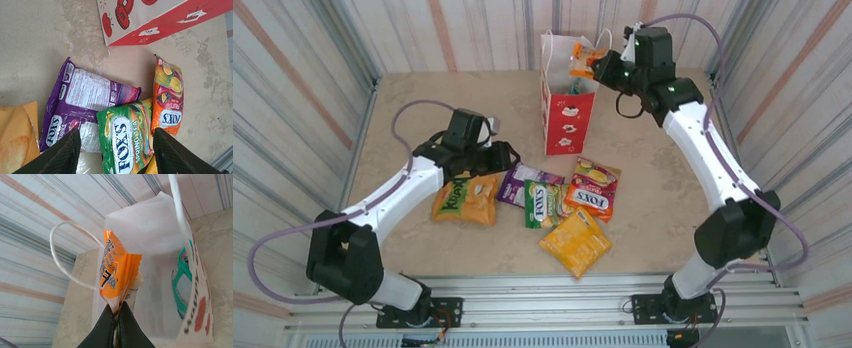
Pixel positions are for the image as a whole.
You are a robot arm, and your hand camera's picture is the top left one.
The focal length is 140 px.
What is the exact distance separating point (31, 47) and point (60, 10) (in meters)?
0.076

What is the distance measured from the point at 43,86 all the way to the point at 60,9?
12.5cm

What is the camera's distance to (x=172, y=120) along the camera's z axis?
0.977 feet

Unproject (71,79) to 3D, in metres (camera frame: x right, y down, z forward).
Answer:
(-0.062, -0.009, 0.200)

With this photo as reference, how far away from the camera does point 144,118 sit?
0.813 feet

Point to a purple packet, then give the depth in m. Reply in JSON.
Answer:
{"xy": [84, 97], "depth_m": 0.203}

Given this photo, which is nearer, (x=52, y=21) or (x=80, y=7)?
(x=52, y=21)

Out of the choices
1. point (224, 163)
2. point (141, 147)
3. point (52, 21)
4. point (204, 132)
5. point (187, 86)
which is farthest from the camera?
point (224, 163)

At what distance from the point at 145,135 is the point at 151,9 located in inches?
7.63

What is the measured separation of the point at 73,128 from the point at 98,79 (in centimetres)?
7.9

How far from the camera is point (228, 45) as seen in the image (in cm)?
60.0

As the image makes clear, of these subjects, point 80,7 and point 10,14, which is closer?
point 10,14

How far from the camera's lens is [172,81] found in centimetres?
29.5

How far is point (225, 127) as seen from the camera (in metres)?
0.497

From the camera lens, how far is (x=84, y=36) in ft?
0.789

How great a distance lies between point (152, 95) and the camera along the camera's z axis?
0.317 metres

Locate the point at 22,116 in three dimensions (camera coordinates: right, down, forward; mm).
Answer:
(-98, 33, 149)

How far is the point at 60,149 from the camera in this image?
0.067 meters
